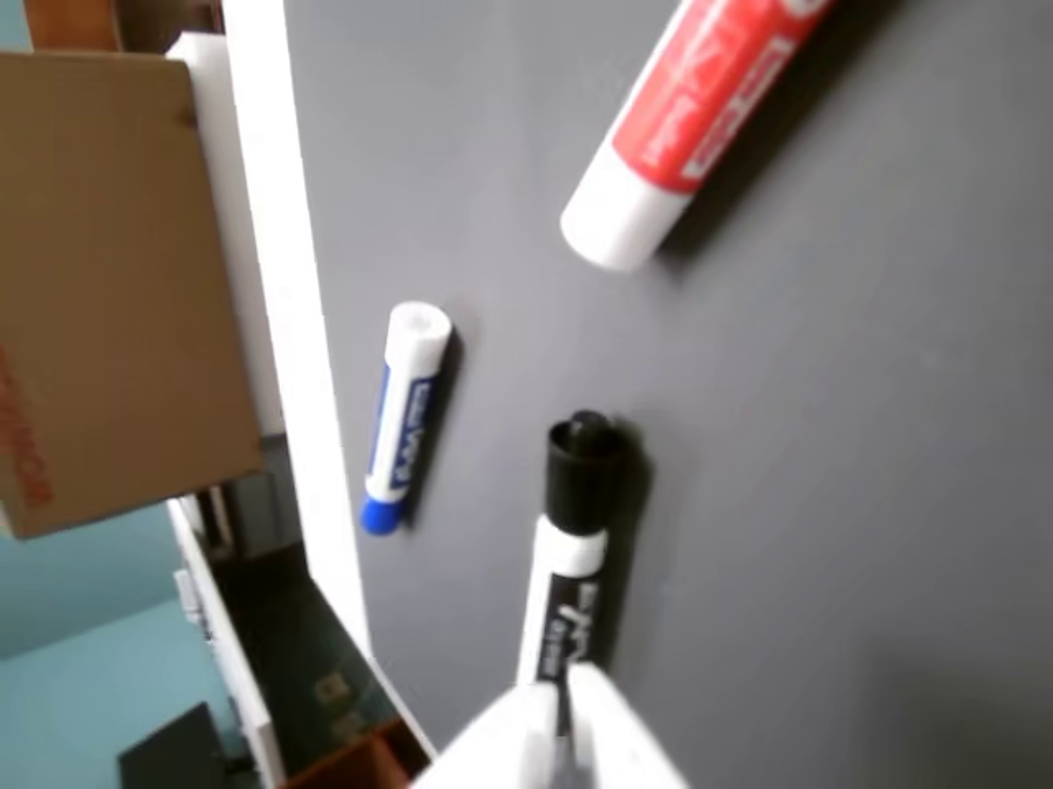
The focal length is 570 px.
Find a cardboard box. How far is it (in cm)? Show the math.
Location: (114, 280)
Edge pixels: (130, 55), (130, 510)
Size in the image = 510 - 55 = 455 px
Actual size: about 44.5 cm
Distance from the camera = focal length * actual size / size in the image = 570 * 44.5 / 455 = 55.7 cm
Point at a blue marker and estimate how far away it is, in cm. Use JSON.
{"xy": [402, 419], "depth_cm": 21.9}
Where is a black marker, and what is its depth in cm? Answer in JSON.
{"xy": [568, 561], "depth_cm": 15.1}
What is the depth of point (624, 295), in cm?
13.4
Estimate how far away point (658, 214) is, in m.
0.106
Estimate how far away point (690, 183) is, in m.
0.101
